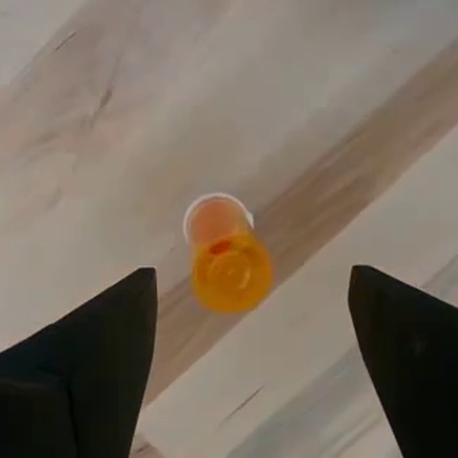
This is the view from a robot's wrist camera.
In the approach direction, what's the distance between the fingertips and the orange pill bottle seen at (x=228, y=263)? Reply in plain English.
About 0.7 inches along the axis.
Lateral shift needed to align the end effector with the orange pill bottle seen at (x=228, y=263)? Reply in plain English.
Probably 0.3 inches left.
